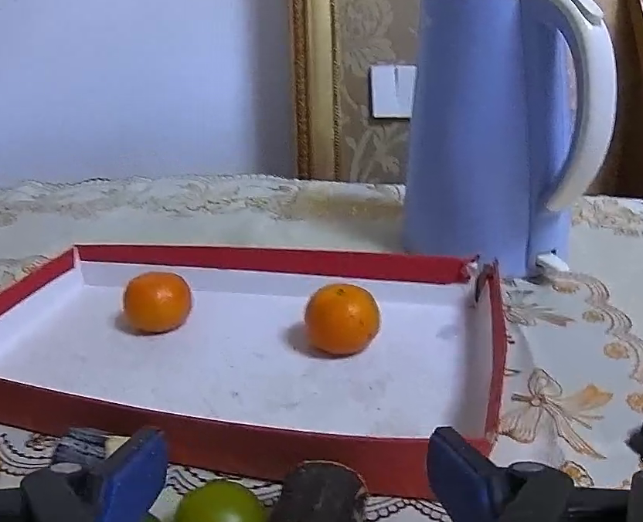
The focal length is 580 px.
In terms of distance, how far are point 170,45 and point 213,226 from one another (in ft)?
1.952

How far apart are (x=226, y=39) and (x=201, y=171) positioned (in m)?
0.261

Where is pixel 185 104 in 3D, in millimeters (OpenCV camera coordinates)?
(-256, -300, 1051)

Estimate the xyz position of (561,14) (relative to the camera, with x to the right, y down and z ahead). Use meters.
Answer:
(0.168, -0.175, 0.355)

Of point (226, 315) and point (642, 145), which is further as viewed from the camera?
point (642, 145)

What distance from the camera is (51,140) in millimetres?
1054

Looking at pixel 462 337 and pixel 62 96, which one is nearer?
pixel 462 337

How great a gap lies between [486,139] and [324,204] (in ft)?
0.857

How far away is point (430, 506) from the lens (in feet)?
0.738

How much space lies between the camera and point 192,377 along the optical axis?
320mm

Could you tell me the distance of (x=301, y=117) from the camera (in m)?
0.970

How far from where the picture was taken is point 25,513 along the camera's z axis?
7.8 centimetres

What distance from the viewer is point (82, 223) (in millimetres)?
603

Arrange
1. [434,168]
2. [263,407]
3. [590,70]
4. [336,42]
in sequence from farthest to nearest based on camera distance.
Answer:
1. [336,42]
2. [434,168]
3. [590,70]
4. [263,407]

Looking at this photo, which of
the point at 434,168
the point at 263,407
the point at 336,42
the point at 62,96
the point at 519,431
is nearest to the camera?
the point at 519,431

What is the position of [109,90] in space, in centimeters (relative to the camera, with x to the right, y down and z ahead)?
(-40.6, -33.5, 103.2)

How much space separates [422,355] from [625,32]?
38.56 inches

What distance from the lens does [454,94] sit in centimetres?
42.6

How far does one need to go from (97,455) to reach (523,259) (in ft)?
1.165

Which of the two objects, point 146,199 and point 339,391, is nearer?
point 339,391

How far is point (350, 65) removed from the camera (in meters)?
0.954

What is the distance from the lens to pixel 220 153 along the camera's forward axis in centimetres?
108.6

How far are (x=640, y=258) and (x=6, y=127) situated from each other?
112.5 cm
